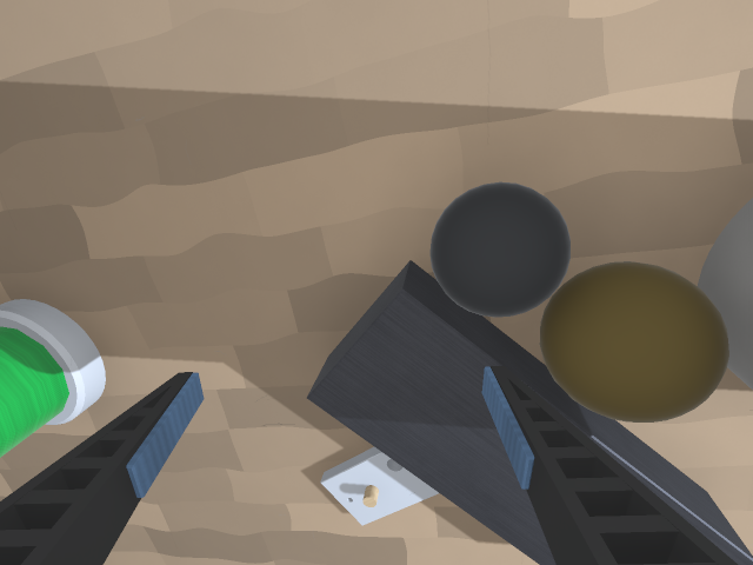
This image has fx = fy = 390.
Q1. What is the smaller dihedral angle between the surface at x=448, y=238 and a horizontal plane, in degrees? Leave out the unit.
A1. 55

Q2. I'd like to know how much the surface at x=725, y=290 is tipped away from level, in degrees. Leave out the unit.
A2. 89

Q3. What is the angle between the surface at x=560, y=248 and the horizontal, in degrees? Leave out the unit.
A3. 51

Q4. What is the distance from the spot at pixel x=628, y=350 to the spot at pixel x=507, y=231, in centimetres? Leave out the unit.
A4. 6.0

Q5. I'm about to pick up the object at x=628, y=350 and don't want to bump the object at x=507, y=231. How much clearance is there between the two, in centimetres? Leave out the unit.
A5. 0.5

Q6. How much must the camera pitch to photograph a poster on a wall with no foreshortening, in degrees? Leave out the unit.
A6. 66

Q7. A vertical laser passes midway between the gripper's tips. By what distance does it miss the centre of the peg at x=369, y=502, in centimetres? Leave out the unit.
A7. 15.1

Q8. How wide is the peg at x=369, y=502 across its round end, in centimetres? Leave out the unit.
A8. 0.9

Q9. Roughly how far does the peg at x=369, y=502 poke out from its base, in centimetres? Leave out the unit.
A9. 0.9

